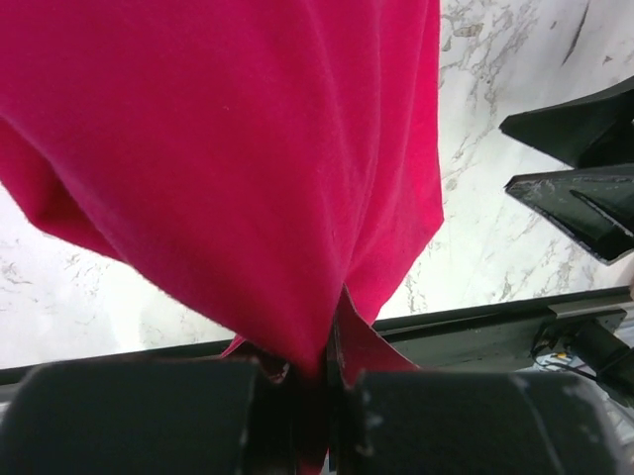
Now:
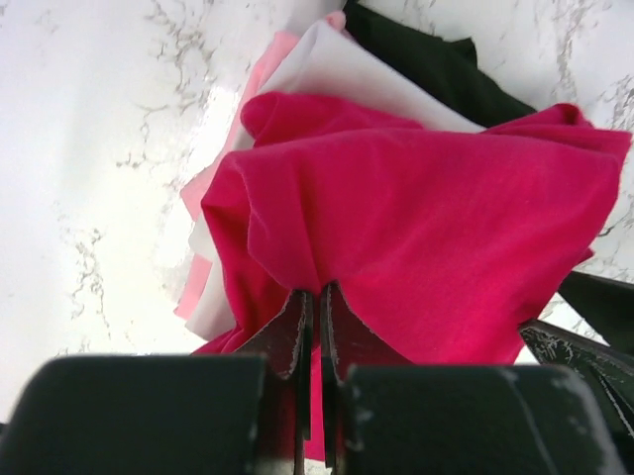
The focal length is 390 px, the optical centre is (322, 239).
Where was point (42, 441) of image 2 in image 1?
on the gripper
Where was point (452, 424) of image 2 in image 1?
on the gripper
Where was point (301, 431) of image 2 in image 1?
on the gripper
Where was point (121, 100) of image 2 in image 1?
out of view
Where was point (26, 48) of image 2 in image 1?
out of view
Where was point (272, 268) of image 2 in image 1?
moved
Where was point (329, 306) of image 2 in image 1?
on the gripper
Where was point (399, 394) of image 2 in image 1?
on the gripper
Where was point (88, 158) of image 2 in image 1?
out of view
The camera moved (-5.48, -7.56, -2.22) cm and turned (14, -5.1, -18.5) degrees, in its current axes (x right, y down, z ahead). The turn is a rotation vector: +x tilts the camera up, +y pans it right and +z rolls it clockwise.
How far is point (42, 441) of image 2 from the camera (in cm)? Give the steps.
Match in image 1: it moves with the camera, so can't triangulate
Depth by eye ≈ 3.0 cm
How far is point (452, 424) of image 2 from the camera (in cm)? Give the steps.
Match in image 1: it moves with the camera, so can't triangulate
Depth by eye ≈ 3.1 cm
